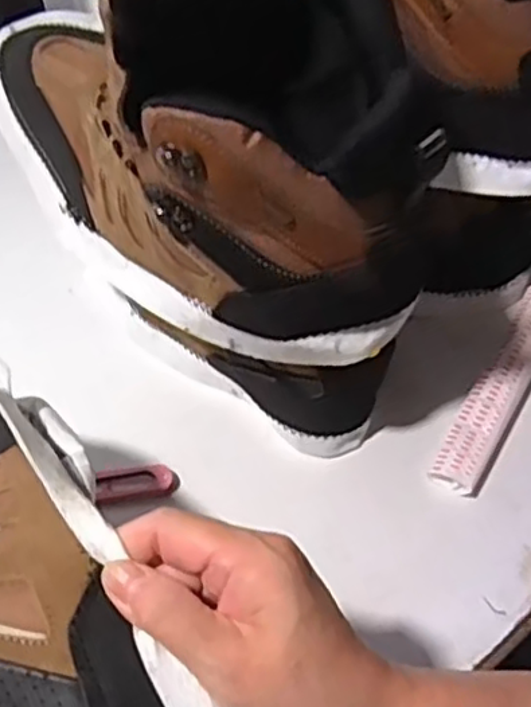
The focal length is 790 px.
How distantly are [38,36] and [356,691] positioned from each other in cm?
39.3

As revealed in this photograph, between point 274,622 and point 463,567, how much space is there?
0.232 m

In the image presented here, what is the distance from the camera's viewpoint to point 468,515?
18.57 inches

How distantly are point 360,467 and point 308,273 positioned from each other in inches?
6.19

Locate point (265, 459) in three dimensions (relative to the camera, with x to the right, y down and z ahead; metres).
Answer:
(0.000, 0.068, 0.489)

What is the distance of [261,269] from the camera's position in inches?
15.14

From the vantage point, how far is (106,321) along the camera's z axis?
560 mm

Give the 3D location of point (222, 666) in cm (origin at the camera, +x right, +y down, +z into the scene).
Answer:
(-1.4, 10.4, 24.6)

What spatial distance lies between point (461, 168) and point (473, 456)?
0.167 m

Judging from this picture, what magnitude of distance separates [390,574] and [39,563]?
24.0 cm

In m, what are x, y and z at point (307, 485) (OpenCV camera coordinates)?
(0.026, 0.083, 0.476)

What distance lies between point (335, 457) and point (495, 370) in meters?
0.126

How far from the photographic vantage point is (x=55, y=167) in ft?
1.561

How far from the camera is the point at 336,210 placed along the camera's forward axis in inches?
13.97

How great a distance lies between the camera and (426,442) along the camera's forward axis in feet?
1.643

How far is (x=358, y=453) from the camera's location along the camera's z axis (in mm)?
495

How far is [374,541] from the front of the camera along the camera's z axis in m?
0.457

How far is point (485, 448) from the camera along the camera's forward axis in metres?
0.490
